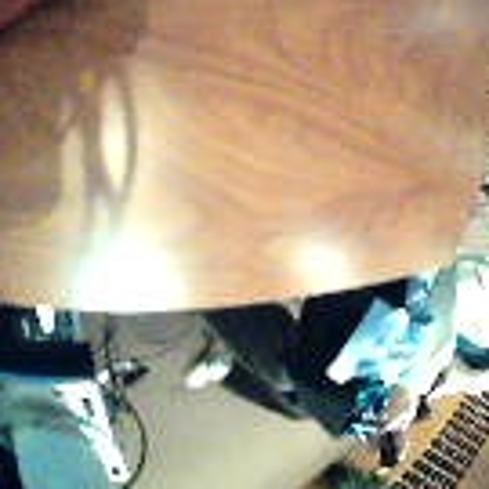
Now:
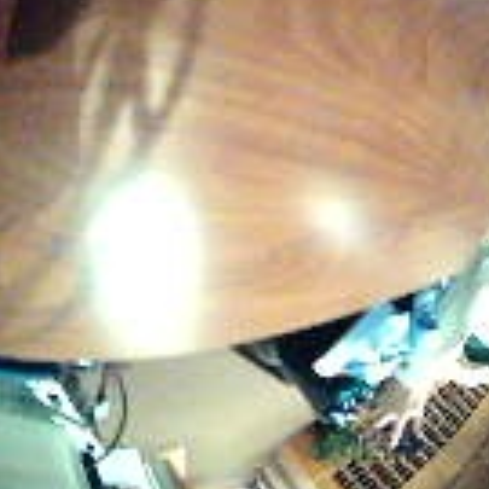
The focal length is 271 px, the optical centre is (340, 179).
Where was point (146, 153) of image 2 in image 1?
[259, 121]
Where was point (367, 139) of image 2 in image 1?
[371, 128]
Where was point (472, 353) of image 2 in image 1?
[469, 357]
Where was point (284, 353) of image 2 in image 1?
[295, 373]
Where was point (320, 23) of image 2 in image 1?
[345, 56]
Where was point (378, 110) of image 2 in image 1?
[376, 109]
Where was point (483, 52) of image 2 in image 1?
[437, 73]
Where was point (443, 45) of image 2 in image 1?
[411, 69]
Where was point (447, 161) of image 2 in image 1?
[423, 151]
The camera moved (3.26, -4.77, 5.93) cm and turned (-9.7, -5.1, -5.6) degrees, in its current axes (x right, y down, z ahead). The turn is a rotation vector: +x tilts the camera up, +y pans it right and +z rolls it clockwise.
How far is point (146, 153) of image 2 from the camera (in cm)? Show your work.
Match in image 1: (259, 121)
Lens distortion: too large to triangulate
Depth: about 7.1 cm
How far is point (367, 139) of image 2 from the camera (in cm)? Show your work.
Match in image 1: (371, 128)
Lens distortion: small
Without the rotation = (371, 128) rotated by (9.7, 5.1, 5.6) degrees = (405, 82)
Shift in y = 82 - 139 = -57 px
Pixels from centre = 82 - 179 = -97 px
Depth = (focal length * move down - pixels from centre * move ahead) / shift = (271 * (-4.77) - (-97) * 5.93) / (-57) = (-1292.67 - (-575.21)) / (-57) = -717.46 / (-57) = 12.6 cm
